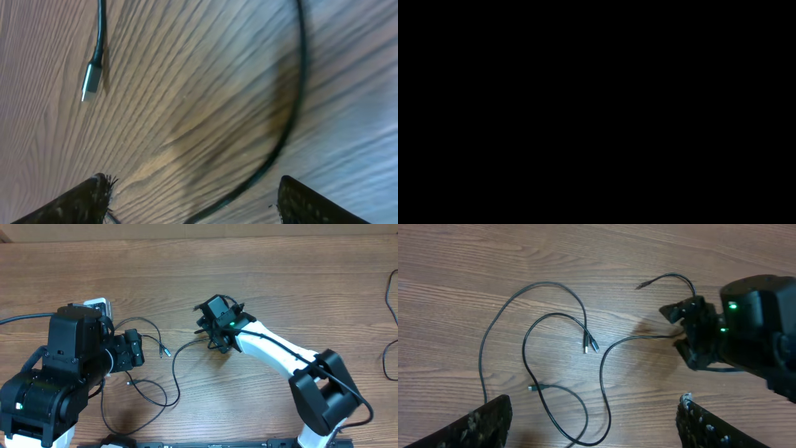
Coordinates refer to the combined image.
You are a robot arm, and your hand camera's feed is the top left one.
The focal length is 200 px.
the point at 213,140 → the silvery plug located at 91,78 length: 4.4 inches.
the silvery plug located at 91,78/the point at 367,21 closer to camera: The point at 367,21.
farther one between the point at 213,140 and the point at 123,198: The point at 123,198.
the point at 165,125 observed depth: 6.2 inches.
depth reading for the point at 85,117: 7.7 inches.
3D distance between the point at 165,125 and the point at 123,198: 4.1 inches.
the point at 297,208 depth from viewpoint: 3.1 inches.
